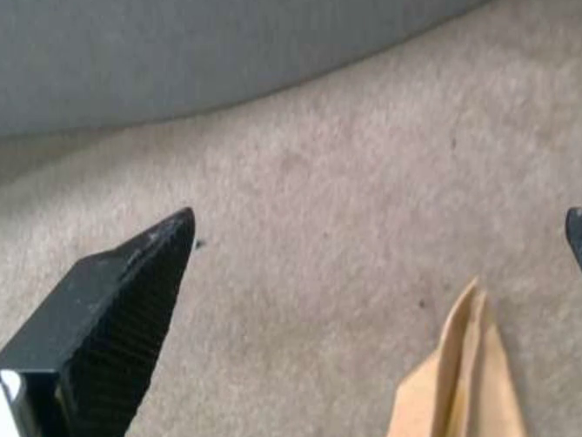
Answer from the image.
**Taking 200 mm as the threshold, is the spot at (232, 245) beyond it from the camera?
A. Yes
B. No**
A

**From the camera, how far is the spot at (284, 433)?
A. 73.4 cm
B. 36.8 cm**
B

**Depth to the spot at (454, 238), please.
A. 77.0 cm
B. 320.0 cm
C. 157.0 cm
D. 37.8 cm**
D

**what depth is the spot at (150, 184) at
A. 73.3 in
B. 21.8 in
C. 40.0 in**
B

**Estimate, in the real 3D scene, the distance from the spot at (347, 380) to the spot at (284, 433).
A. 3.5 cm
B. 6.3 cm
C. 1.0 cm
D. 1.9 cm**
B

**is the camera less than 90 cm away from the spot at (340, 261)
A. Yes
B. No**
A

